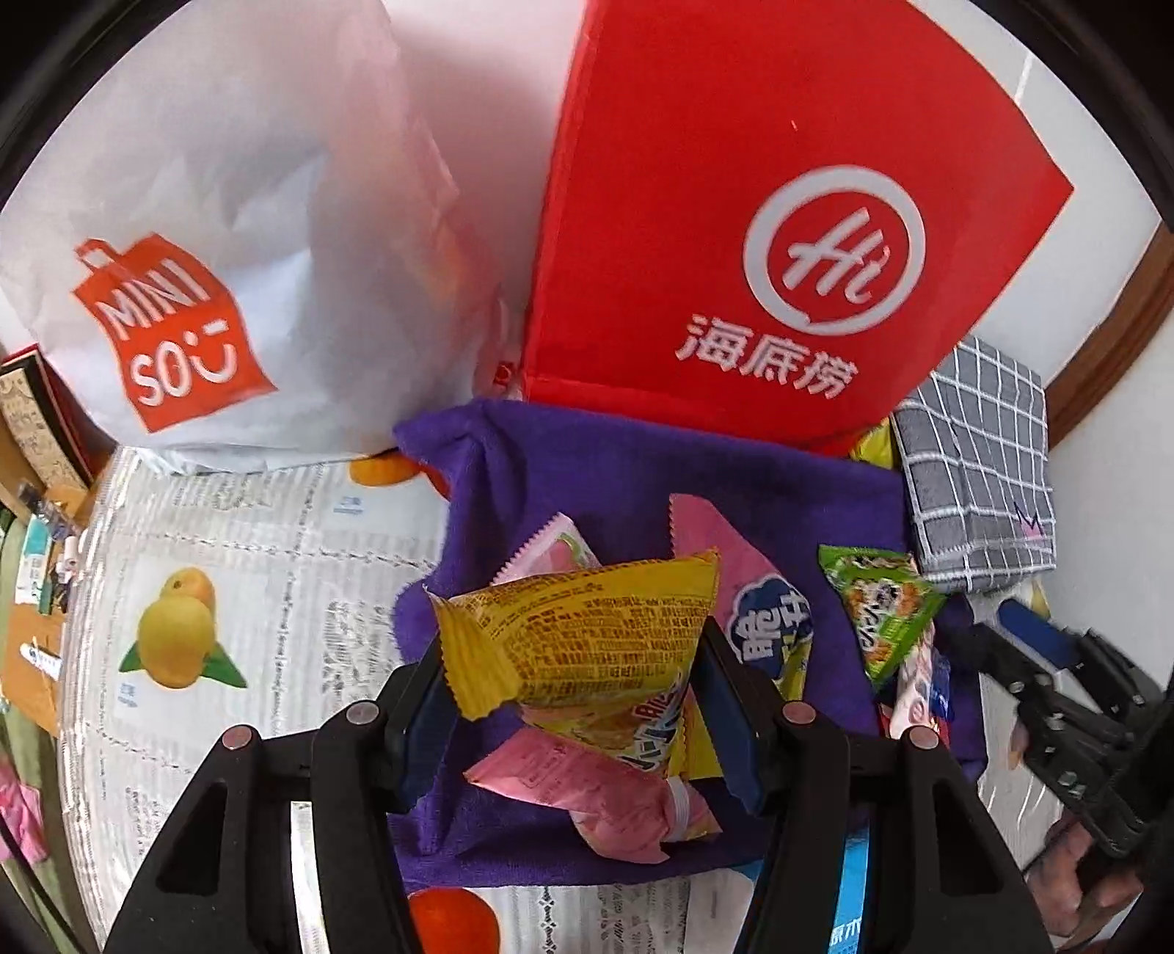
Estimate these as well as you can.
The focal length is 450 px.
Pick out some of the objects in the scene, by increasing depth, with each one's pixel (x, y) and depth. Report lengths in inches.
1. pink snack bag: [623, 812], 4.8 in
2. pink snack bag: [766, 621], 5.7 in
3. pink snack bag: [558, 547], 7.5 in
4. green snack bag: [888, 606], 8.1 in
5. purple towel: [508, 467], 8.3 in

